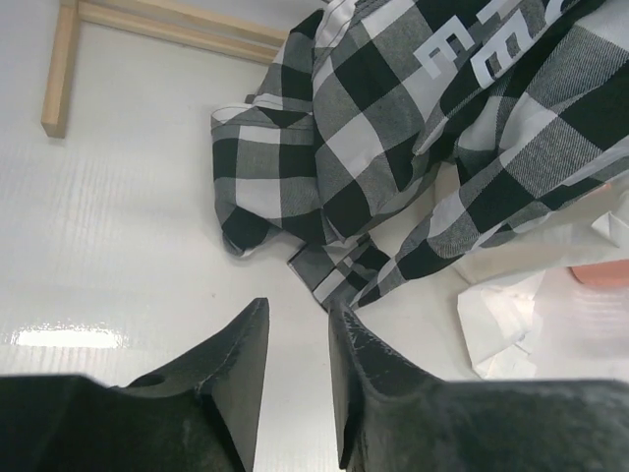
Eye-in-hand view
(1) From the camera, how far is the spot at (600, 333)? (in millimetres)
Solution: Approximately 559 millimetres.
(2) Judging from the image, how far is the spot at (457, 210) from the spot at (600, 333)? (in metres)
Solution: Approximately 0.487 metres.
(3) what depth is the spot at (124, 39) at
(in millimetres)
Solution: Approximately 387 millimetres.
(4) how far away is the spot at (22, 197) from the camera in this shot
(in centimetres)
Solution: Approximately 31.7 centimetres.
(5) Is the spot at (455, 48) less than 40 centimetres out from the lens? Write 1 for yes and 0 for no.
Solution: 1
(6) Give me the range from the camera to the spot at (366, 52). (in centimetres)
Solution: Approximately 28.3 centimetres.
